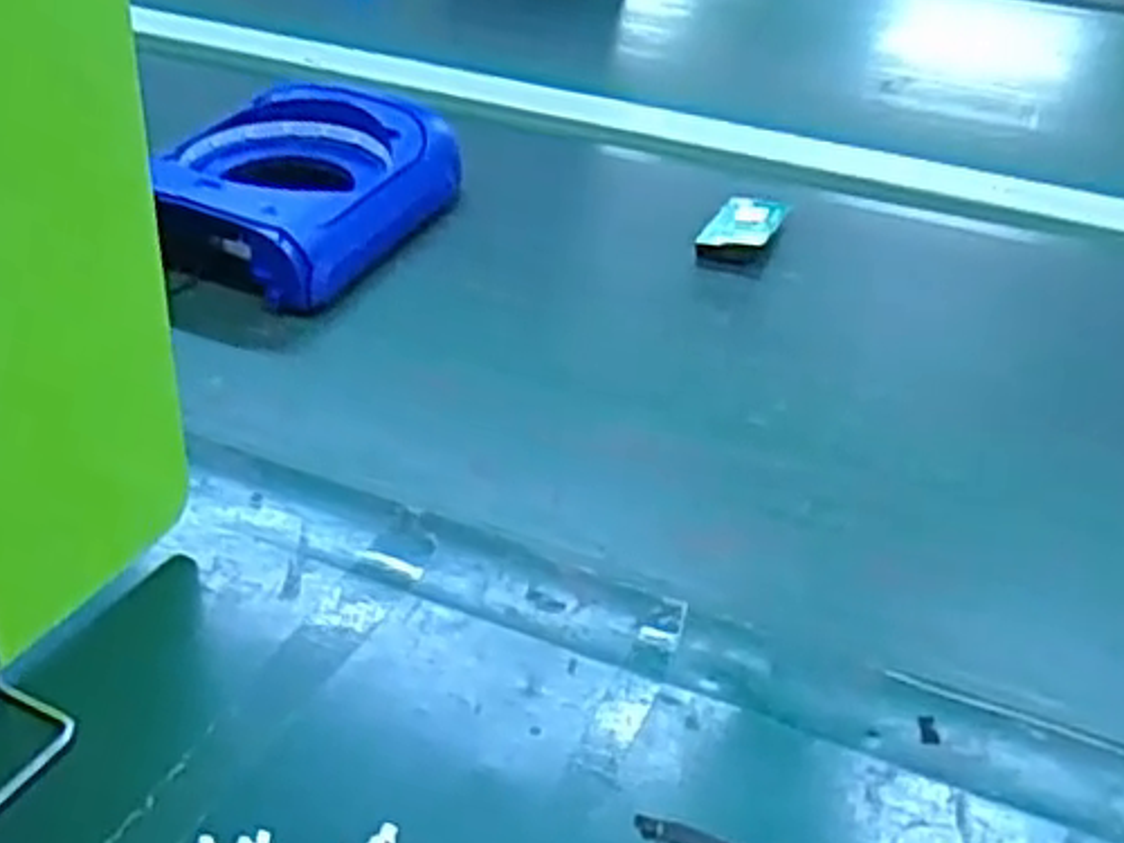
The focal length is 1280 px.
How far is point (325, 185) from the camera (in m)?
0.815
